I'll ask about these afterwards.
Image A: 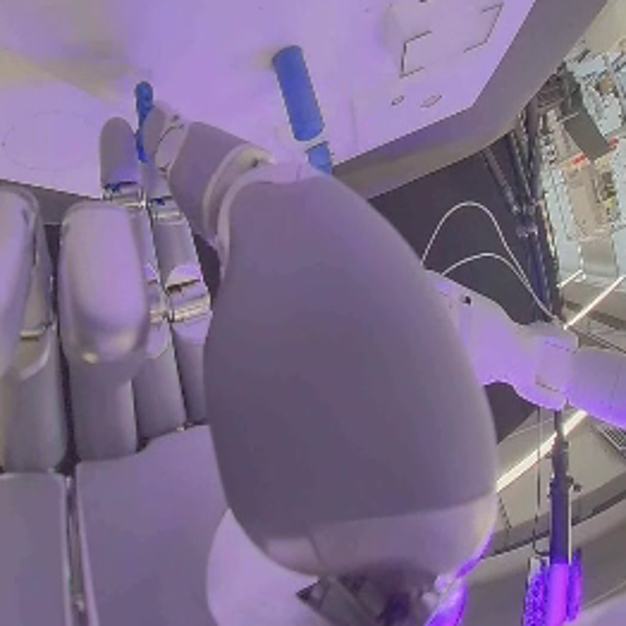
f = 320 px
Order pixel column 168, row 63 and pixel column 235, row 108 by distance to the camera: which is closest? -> Pixel column 168, row 63
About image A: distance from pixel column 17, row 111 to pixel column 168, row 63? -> 0.087 metres
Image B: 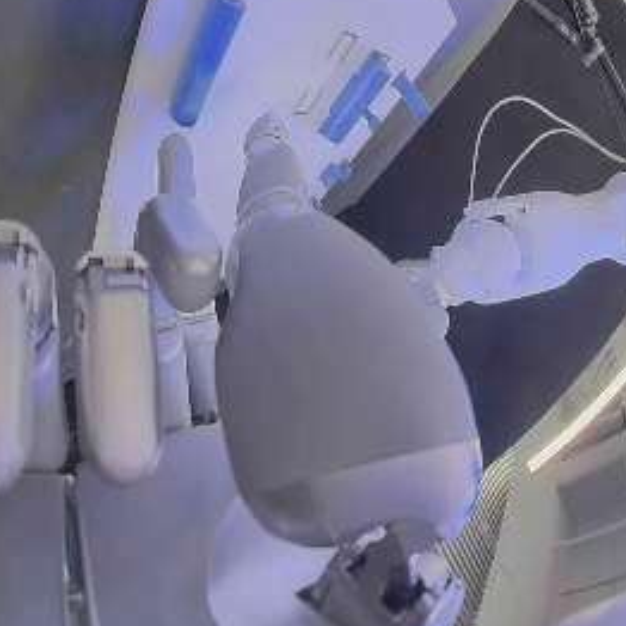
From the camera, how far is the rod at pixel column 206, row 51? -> 0.096 metres
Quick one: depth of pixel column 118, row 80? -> 0.093 metres
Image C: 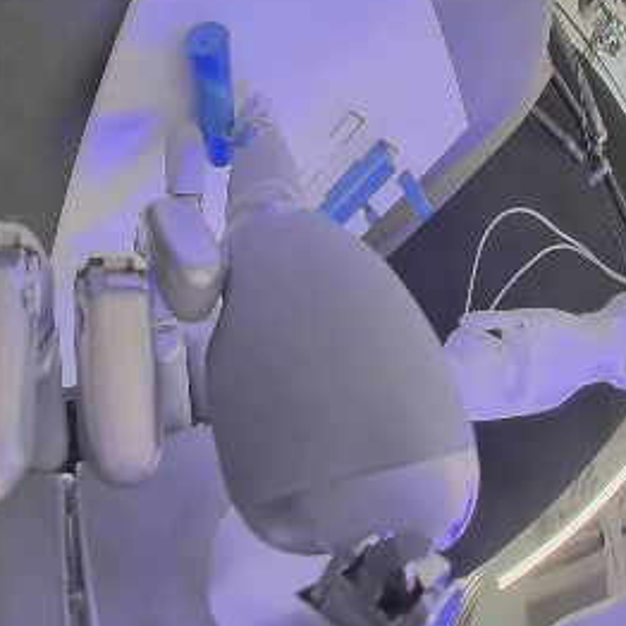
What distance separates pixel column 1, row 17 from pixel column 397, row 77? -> 0.197 metres
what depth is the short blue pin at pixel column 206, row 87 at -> 0.088 metres
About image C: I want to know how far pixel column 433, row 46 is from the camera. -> 0.172 metres
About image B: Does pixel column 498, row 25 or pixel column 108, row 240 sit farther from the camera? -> Pixel column 498, row 25
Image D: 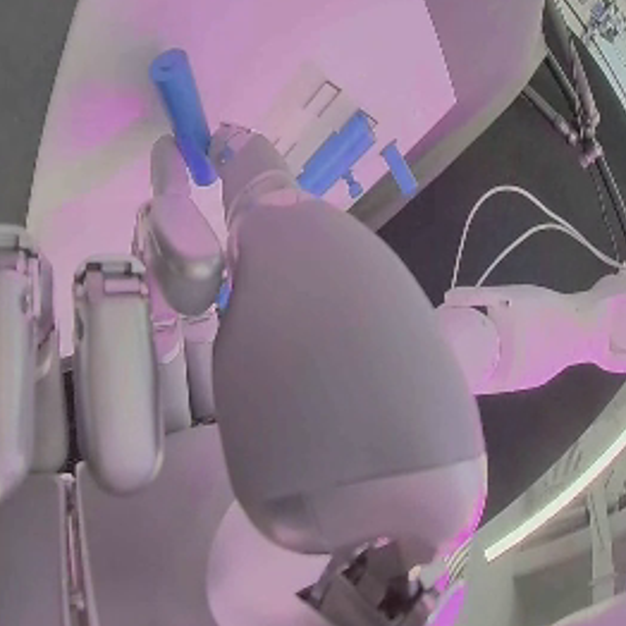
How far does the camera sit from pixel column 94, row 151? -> 0.103 metres
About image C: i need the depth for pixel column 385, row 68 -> 0.158 metres
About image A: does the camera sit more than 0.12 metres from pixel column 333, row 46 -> Yes
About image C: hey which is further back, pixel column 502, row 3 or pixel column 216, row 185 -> Pixel column 502, row 3
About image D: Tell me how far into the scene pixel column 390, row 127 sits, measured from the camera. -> 0.272 metres
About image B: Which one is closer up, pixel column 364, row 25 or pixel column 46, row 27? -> Pixel column 46, row 27
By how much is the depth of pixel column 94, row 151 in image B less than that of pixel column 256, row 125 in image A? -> 0.113 metres
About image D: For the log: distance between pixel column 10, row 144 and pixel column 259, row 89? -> 0.112 metres
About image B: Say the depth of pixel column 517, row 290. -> 0.392 metres
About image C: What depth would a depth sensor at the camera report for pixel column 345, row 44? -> 0.125 metres
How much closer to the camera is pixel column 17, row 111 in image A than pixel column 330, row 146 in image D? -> 0.083 metres
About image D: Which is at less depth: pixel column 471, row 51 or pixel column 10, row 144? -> Pixel column 10, row 144
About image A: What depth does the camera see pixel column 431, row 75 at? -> 0.238 metres
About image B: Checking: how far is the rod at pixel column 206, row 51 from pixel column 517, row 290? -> 0.432 metres
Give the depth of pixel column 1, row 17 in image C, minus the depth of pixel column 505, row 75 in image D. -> -0.361 metres
